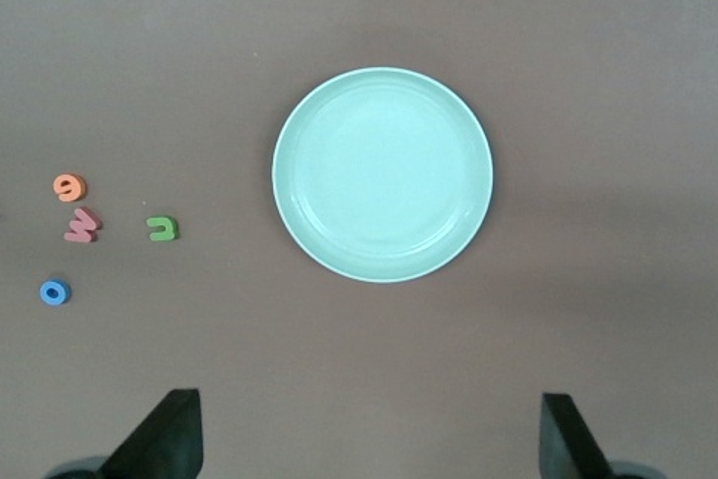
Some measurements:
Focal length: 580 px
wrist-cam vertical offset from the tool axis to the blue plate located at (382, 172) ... 0.038 m up
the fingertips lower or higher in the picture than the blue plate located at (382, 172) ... lower
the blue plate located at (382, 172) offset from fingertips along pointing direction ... 0.384 m
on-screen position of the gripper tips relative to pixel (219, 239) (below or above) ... below
